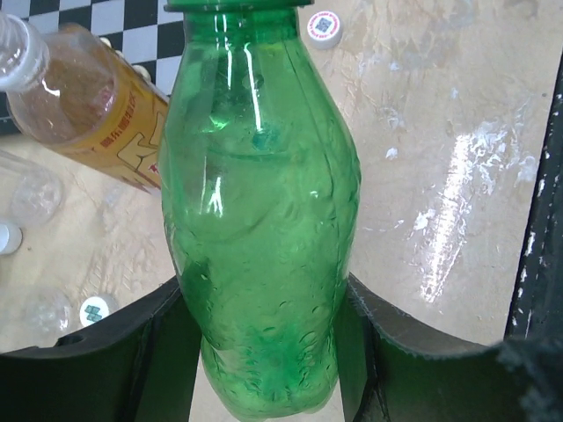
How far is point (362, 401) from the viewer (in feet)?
0.27

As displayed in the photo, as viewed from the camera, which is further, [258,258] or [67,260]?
[67,260]

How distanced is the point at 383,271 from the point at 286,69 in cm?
21.8

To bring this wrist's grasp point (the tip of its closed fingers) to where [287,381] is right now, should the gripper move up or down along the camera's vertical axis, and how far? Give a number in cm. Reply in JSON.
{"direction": "down", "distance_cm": 2.9}

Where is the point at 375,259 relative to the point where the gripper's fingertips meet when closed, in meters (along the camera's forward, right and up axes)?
(0.119, 0.077, -0.011)

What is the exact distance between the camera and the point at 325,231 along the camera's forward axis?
0.08 m

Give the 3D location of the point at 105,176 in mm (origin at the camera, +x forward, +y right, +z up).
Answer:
(323, -173, 36)

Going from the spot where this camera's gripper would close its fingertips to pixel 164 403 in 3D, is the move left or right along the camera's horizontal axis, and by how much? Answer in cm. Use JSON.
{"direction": "left", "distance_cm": 2.5}

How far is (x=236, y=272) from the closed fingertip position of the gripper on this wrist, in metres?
0.07

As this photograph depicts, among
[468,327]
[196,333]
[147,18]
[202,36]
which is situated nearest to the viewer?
[202,36]

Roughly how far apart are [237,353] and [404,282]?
0.19 m

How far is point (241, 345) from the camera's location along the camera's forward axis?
3.85 inches

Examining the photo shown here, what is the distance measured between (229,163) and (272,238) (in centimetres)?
2.0

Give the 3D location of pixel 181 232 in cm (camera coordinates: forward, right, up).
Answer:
(8.2, -2.5, -0.5)

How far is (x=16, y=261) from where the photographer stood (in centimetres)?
32.7

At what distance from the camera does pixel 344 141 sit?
0.280 feet

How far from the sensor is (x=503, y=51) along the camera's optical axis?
0.896 feet

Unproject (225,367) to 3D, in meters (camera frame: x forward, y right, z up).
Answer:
(0.106, -0.019, -0.048)

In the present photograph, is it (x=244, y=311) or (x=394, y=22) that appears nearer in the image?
(x=244, y=311)

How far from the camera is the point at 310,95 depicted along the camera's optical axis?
7.7 cm

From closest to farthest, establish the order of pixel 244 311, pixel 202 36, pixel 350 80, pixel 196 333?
pixel 202 36 < pixel 244 311 < pixel 196 333 < pixel 350 80

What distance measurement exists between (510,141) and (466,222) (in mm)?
73

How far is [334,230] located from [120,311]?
0.201ft

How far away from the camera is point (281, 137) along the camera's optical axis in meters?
0.07

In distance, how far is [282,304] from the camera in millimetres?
90

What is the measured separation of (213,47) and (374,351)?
0.237 ft

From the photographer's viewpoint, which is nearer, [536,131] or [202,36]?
[202,36]
